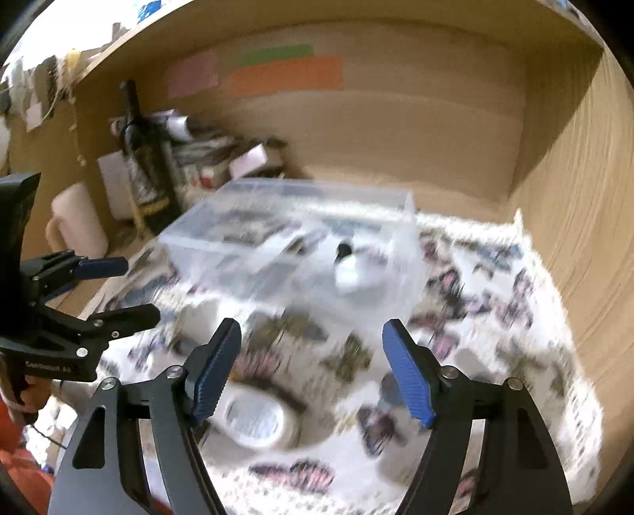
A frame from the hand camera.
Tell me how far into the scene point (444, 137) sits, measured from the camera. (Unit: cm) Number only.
31.8
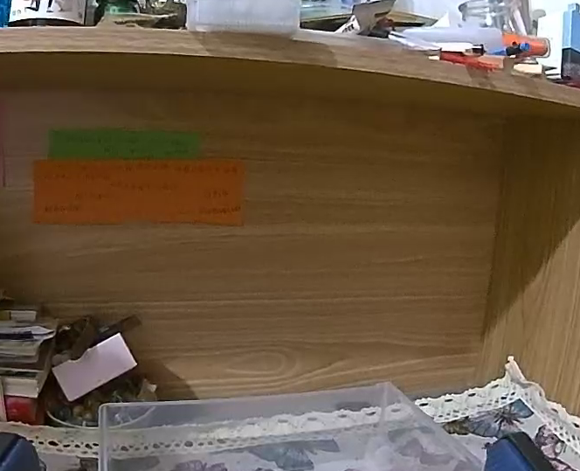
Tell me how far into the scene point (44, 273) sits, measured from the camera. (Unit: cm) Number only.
48.4
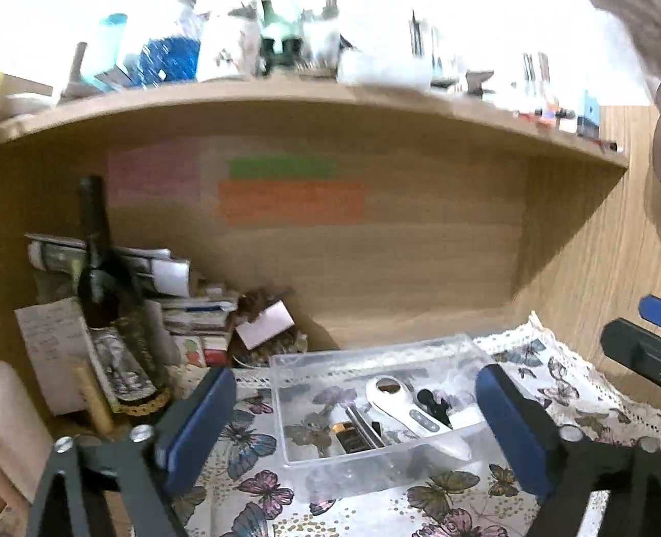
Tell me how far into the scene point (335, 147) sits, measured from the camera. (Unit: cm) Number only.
41.5
